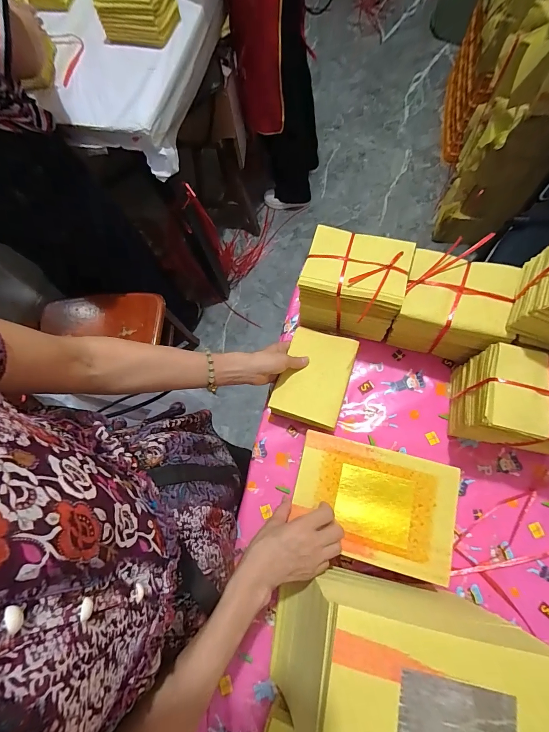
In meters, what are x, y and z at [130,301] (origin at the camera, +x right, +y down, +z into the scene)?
(-0.483, -0.218, 1.106)

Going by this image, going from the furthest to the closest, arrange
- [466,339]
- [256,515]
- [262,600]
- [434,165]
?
1. [434,165]
2. [256,515]
3. [466,339]
4. [262,600]

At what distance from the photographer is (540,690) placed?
29.9 centimetres

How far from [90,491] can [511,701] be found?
1.356 ft

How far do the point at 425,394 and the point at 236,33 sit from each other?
121.9 centimetres

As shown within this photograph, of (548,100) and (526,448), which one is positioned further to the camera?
(548,100)

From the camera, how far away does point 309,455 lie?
50.8 cm

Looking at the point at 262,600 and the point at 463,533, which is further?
the point at 463,533

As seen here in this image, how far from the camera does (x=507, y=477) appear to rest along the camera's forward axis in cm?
54.4

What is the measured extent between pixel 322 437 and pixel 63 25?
1.218 metres

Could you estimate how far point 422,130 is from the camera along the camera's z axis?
163.6cm

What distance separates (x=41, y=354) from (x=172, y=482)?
204 mm

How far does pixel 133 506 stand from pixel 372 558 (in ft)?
1.147

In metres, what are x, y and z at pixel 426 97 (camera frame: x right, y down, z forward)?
(0.762, -1.346, 1.647)

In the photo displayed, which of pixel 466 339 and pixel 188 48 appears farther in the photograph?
pixel 188 48

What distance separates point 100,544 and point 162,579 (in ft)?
0.300

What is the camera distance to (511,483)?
21.29 inches

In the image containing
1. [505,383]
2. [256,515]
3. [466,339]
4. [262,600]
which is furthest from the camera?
[256,515]

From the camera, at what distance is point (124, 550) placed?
0.250 metres

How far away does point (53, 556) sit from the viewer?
0.627 feet

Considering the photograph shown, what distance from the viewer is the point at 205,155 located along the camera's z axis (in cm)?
124.7

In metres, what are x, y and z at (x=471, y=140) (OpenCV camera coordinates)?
(0.788, -0.902, 1.315)

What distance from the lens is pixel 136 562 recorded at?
26.0 cm
